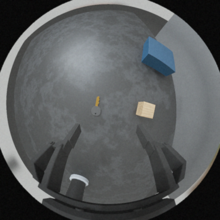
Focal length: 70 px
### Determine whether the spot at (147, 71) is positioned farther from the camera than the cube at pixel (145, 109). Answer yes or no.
Yes

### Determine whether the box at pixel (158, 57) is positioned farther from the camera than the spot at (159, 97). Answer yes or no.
No

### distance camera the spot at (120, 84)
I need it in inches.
I'd estimate 7.2 in.

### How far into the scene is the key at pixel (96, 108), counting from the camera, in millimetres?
183 mm.

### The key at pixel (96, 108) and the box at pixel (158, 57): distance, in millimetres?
230 mm

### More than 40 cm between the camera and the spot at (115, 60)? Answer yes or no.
No

